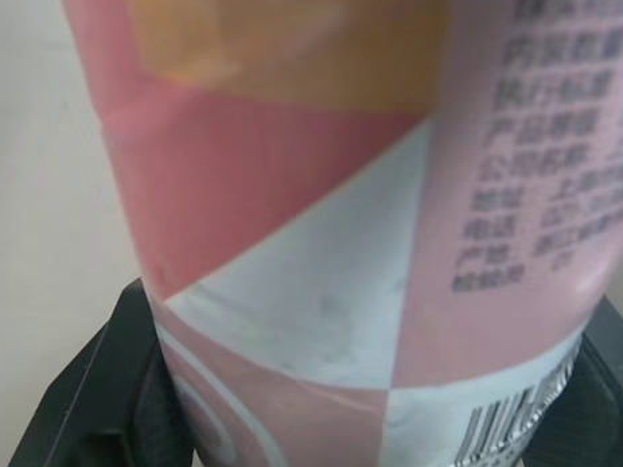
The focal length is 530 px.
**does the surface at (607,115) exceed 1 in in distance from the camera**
Yes.

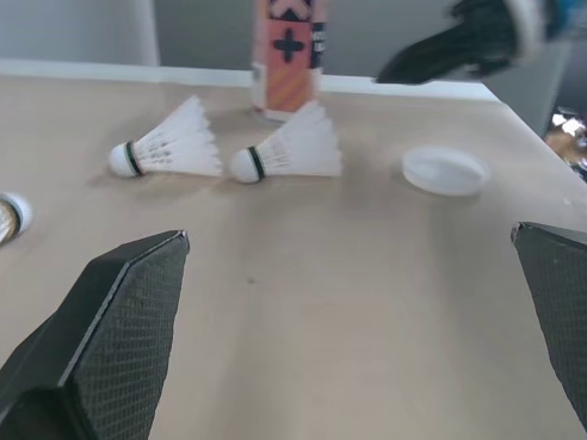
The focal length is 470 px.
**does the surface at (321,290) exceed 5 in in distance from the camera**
Yes.

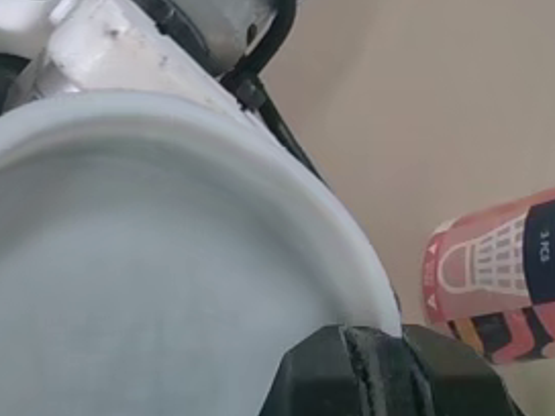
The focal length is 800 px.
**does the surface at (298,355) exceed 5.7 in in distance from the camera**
No.

